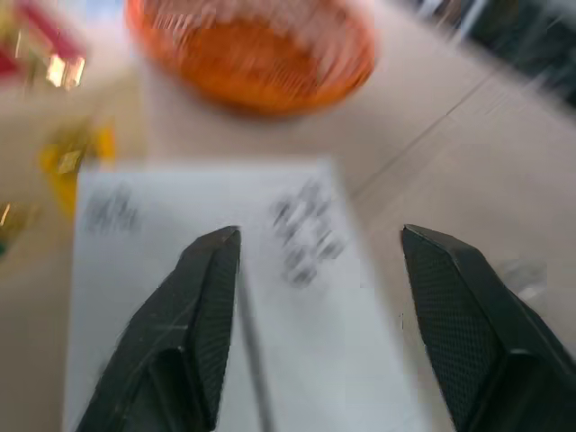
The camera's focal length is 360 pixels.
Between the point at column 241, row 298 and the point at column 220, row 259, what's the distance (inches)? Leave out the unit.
2.2
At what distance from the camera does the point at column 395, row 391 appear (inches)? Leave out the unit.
5.0
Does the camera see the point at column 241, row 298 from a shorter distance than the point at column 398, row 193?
Yes
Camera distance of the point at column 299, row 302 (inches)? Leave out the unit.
5.4
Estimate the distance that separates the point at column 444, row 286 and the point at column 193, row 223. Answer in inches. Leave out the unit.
3.9
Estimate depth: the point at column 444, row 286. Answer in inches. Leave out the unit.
3.1
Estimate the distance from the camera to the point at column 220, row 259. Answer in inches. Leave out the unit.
3.2
